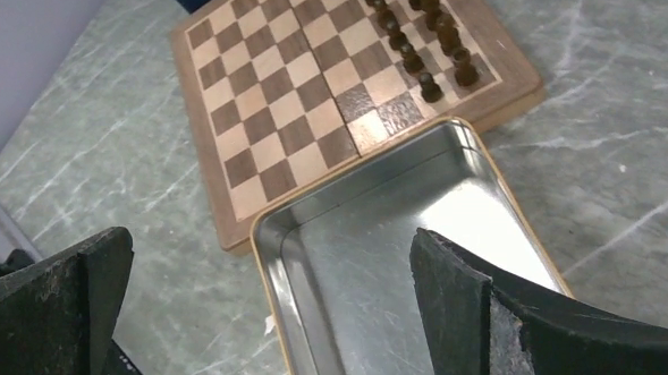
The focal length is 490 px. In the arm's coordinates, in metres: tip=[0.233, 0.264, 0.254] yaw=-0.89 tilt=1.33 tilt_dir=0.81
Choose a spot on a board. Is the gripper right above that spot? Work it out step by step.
Board: at (302, 94)
Spot straight below the gripper: (434, 332)
Gap right in the picture ≈ -0.089 m
Gap up in the picture ≈ 0.210 m
Picture right, in the arm's axes = (cos(yaw), sin(yaw)) = (cos(-0.89), sin(-0.89)) = (0.629, -0.777)
Picture up, in the arm's axes = (-sin(yaw), cos(yaw)) = (0.777, 0.629)
Move = gap right × picture right + gap up × picture up = -0.089 × (0.629, -0.777) + 0.210 × (0.777, 0.629) = (0.107, 0.201) m
Goal = tip + move = (0.233, 0.264) + (0.107, 0.201) = (0.340, 0.465) m
Length of the move = √(0.107² + 0.201²) = 0.228 m
Lined up (within 0.02 m)? 0.228 ≥ 0.02, so no
